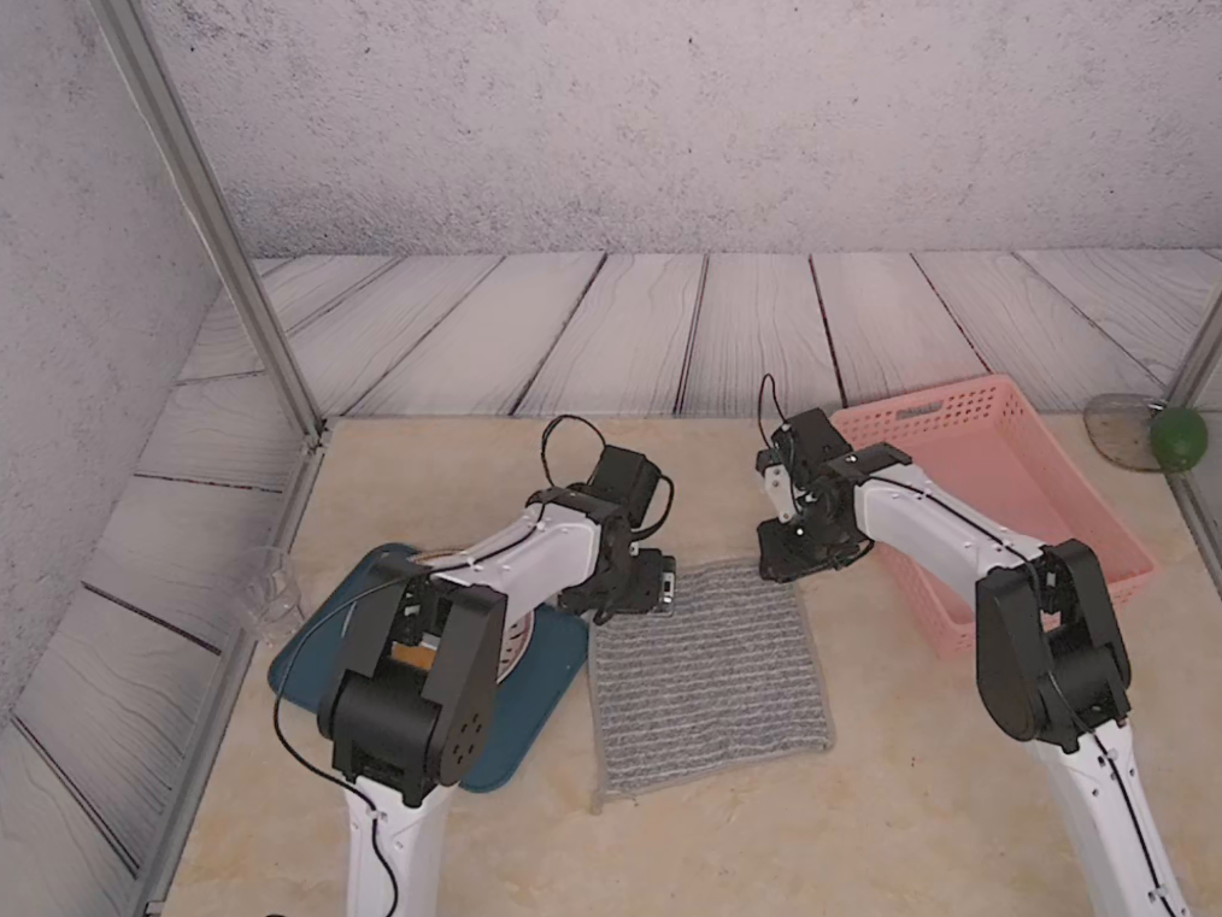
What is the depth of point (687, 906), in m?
0.834
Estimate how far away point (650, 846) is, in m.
0.873
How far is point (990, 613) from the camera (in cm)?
63.6
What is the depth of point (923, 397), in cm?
117.0
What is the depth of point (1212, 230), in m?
1.055
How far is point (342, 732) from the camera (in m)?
0.570
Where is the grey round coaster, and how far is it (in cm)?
(1123, 427), 122.9 cm
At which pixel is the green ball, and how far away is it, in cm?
(1180, 438), 116.4 cm
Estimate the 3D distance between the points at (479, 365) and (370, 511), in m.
0.237
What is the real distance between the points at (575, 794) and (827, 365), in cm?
63.0
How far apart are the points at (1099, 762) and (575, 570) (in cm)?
41.2
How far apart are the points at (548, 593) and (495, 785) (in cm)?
30.6
